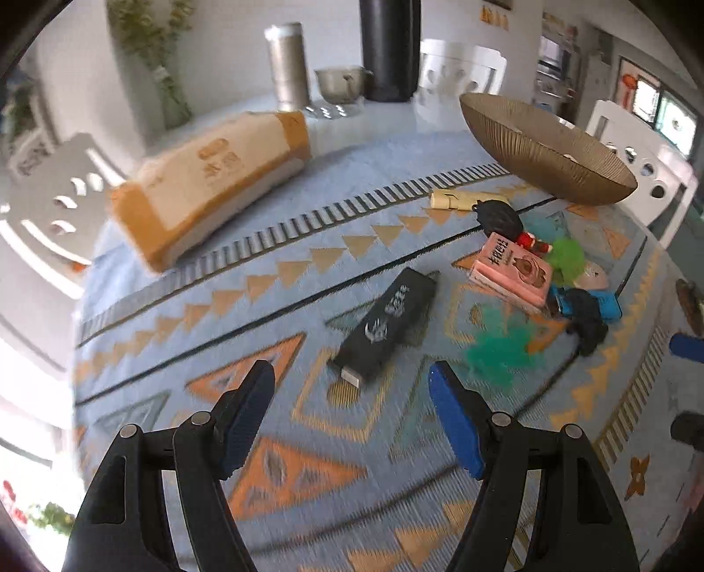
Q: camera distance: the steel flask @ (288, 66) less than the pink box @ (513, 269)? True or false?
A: False.
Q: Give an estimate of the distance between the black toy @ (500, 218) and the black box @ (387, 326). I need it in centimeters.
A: Roughly 12.6cm.
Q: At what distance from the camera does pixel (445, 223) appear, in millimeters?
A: Roughly 214mm.
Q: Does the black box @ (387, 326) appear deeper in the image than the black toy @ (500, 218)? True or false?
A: False.
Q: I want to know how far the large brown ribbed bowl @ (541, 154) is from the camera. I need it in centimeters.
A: Roughly 17.8cm.
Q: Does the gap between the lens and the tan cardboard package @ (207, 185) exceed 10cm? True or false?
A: True.
